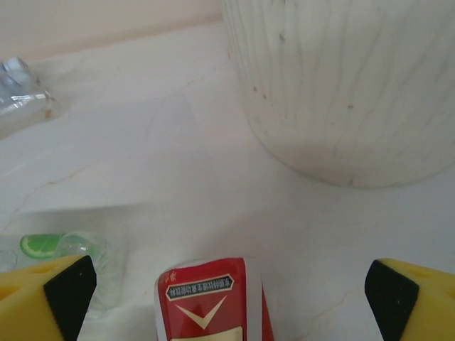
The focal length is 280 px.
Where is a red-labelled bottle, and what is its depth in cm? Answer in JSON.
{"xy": [210, 298], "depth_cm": 15.0}
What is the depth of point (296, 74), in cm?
15.5
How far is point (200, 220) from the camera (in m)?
0.243
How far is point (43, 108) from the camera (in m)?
0.331
